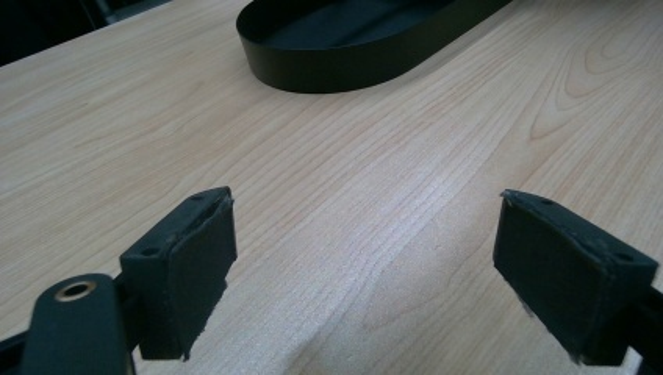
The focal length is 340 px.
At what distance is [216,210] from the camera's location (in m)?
0.085

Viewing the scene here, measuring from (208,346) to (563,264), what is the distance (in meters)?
0.118

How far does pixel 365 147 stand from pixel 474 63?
10.9 cm

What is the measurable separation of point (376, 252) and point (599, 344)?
0.276 ft

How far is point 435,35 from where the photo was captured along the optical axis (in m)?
0.234

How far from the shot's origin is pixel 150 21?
0.380 meters

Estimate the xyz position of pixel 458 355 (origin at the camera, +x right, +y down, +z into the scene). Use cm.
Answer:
(4.2, 5.6, 11.2)

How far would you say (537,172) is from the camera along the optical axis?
15.8cm

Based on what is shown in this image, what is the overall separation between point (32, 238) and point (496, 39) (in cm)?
31.6

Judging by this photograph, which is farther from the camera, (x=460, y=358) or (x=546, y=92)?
(x=546, y=92)

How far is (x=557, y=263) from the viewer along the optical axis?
7.2cm

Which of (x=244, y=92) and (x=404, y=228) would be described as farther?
(x=244, y=92)

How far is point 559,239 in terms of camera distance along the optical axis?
0.232 ft

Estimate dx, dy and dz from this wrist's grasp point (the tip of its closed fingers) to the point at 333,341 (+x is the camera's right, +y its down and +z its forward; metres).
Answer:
(-0.009, 0.048, 0.008)

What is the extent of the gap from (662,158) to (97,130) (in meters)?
0.328

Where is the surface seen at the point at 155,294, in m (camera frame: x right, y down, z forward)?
(-0.034, 0.021, 0.065)

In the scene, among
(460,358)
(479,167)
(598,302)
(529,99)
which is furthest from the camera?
(529,99)

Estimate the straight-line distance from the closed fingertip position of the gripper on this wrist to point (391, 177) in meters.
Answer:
0.061

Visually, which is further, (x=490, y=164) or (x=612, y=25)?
(x=612, y=25)

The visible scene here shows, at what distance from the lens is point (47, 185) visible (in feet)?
0.671

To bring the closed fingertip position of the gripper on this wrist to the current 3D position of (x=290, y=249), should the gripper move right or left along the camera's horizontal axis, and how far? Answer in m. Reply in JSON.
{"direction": "left", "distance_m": 0.028}

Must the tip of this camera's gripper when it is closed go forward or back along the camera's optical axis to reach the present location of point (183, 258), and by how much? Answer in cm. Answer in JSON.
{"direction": "back", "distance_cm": 4.4}

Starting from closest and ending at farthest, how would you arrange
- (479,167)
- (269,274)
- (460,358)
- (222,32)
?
(460,358) → (269,274) → (479,167) → (222,32)

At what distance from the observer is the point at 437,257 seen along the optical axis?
137mm

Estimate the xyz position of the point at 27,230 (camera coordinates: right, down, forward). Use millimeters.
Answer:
(-163, 23, 180)

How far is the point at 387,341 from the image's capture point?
0.119 m
